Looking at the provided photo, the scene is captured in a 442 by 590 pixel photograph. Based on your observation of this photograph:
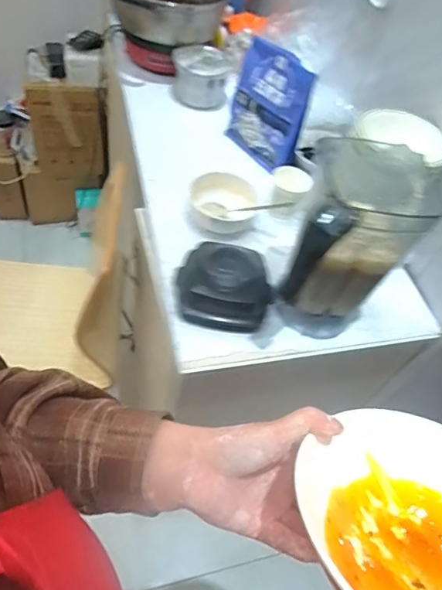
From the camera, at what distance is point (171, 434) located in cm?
32.6

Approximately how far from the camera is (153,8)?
40.00 inches

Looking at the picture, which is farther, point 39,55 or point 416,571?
point 39,55

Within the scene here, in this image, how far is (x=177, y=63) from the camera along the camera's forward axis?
3.537ft

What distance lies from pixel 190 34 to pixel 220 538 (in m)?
1.318

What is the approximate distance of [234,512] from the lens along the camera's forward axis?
318 mm

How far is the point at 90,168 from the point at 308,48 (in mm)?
994

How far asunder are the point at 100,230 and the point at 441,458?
1.717 metres

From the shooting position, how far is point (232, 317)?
2.283ft

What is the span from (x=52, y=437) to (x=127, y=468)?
0.058 meters

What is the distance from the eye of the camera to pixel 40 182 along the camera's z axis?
5.937ft

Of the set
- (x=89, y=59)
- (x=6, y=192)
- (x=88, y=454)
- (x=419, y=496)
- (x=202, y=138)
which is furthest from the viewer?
(x=6, y=192)

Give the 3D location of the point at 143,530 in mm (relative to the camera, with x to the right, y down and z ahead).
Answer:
(-216, 653, 1270)

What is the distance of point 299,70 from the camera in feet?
2.792

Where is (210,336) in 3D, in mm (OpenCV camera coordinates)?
(-16, 64, 693)

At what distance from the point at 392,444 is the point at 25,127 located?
5.738ft

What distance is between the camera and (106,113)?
1.509 m

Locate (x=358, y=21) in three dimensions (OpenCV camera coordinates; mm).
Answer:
(289, -572, 941)

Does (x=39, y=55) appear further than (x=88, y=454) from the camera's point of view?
Yes

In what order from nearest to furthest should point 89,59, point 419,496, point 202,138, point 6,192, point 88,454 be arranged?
1. point 88,454
2. point 419,496
3. point 202,138
4. point 89,59
5. point 6,192

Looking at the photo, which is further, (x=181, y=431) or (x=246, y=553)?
(x=246, y=553)

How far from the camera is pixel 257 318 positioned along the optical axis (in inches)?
27.46

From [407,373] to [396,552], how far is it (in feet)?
1.976
